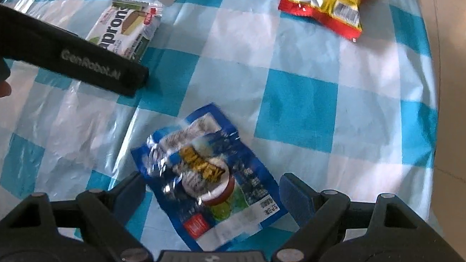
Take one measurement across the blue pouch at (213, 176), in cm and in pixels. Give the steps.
Actual size ≈ 5.9 cm
Opposite edges: (163, 209), (252, 152)
Apparent size = √((252 - 163)² + (209 - 152)²) = 106 px
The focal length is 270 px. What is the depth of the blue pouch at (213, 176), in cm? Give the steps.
Distance = focal length · actual size / apparent size = 270 · 5.9 / 106 = 15.0 cm
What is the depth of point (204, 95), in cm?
19.5
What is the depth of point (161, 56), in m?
0.214
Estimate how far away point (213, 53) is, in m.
0.209
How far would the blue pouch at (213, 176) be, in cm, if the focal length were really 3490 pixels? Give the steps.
Distance = focal length · actual size / apparent size = 3490 · 5.9 / 106 = 194.3 cm
